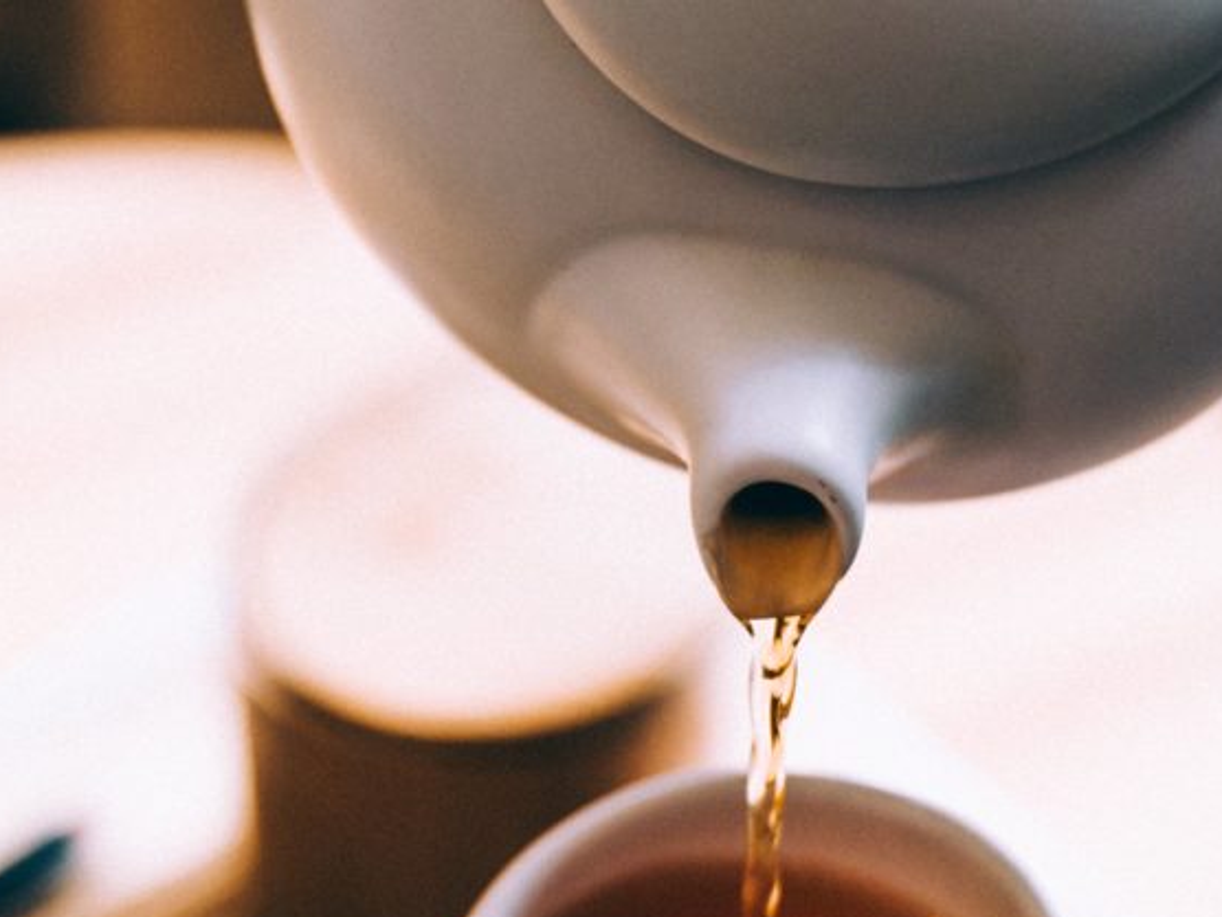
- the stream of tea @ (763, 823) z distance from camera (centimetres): 37
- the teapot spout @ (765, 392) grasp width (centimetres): 4
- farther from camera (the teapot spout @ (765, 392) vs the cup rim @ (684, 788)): cup rim
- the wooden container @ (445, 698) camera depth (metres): 0.42
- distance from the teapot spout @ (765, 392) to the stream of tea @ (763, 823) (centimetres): 8
